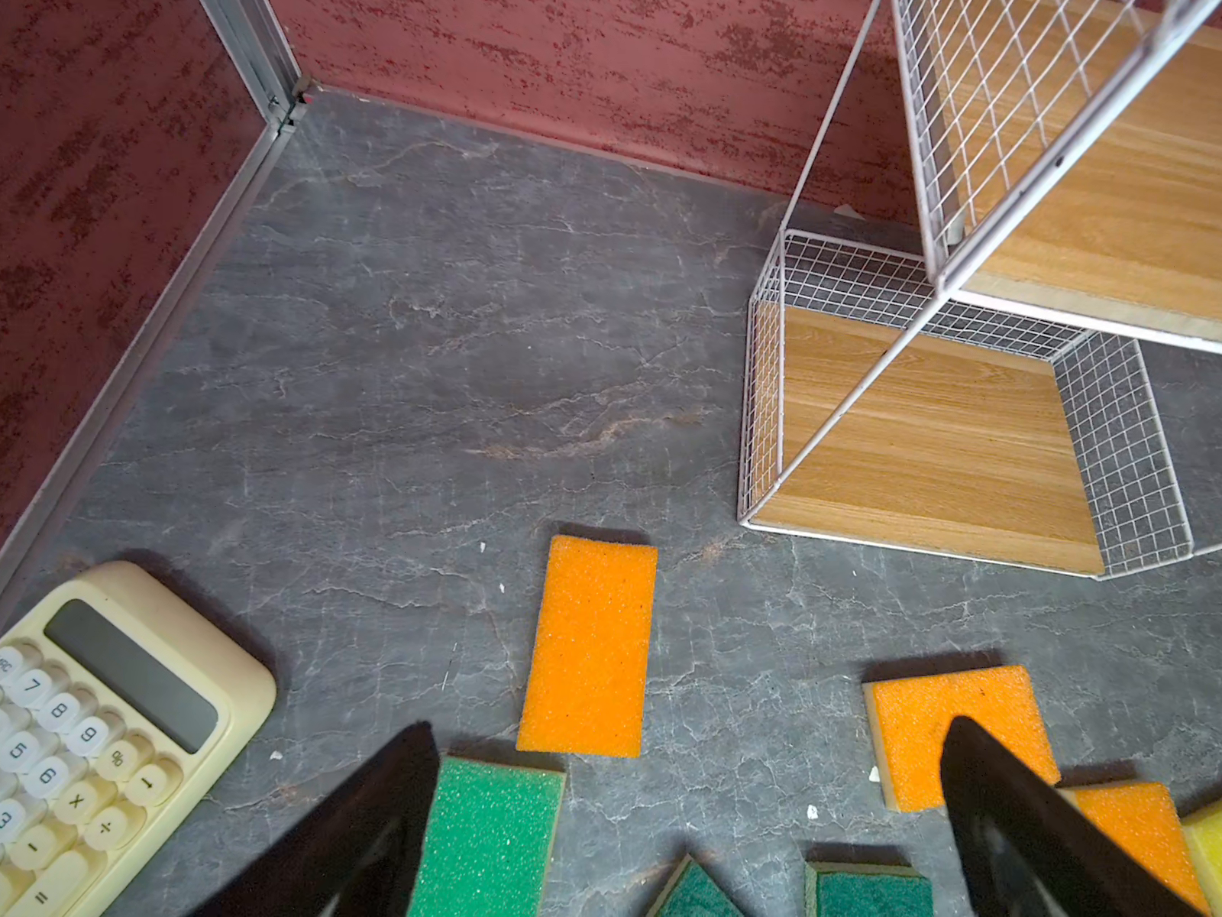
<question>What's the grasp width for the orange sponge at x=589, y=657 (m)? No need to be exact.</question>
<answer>0.07 m</answer>
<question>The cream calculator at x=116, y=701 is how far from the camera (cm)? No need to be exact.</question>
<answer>26 cm</answer>
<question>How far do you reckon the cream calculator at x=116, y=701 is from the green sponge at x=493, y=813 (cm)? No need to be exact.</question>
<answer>20 cm</answer>
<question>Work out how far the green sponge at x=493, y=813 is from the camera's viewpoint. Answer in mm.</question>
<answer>273 mm</answer>
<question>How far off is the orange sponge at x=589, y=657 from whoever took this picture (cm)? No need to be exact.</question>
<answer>31 cm</answer>
